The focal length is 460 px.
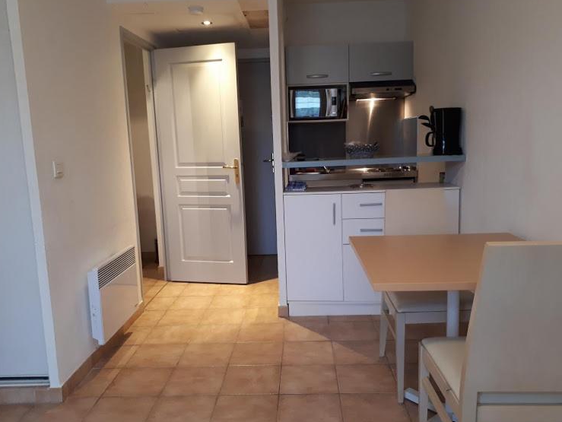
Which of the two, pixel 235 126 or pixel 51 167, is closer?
pixel 51 167

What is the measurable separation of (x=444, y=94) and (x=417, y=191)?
826 millimetres

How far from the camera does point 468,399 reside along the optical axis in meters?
1.30

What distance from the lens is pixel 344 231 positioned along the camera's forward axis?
295 centimetres

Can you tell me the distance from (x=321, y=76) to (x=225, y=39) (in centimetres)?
94

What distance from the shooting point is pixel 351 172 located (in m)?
4.35

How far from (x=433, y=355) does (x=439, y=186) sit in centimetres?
155

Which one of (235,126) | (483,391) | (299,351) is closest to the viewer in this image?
(483,391)

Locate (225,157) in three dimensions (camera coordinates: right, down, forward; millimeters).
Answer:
(-458, -445, 3753)

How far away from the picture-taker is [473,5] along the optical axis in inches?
100

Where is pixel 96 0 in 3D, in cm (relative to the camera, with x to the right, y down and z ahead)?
(-110, -126, 273)

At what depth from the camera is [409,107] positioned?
4.43 meters

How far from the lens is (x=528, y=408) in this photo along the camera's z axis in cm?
132

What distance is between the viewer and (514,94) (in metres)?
2.10

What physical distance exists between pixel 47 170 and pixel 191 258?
1.98m

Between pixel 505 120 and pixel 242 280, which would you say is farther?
pixel 242 280

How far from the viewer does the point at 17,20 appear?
6.33 ft

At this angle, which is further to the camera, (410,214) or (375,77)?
(375,77)

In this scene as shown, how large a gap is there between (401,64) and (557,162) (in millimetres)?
2705

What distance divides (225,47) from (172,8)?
0.64m

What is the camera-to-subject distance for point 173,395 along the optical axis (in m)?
2.22

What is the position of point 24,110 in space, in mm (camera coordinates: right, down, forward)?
(-1110, -435, 1974)

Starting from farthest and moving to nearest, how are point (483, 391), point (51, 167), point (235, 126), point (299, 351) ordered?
point (235, 126)
point (299, 351)
point (51, 167)
point (483, 391)
